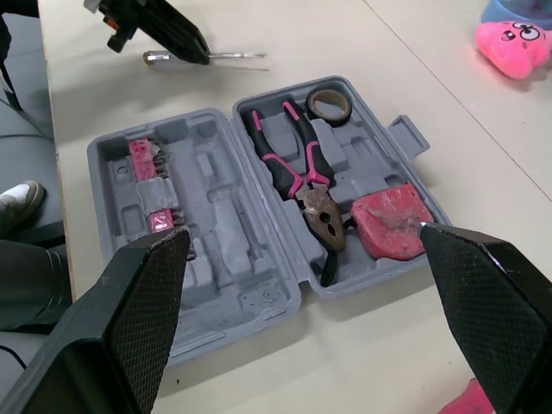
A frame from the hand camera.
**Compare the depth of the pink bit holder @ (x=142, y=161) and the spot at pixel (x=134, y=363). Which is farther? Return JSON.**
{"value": "pink bit holder @ (x=142, y=161)"}

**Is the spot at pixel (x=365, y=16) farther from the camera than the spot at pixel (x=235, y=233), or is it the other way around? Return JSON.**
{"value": "spot at pixel (x=365, y=16)"}

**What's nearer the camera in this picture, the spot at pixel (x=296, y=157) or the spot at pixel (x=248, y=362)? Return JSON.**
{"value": "spot at pixel (x=248, y=362)"}

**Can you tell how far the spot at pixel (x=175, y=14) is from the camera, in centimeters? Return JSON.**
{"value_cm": 33.1}

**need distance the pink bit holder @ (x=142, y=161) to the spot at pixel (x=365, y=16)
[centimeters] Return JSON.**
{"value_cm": 33.7}

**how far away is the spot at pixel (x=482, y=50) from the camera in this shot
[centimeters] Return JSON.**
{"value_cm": 37.9}

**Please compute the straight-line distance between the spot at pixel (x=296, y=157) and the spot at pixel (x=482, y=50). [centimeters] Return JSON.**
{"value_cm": 26.4}

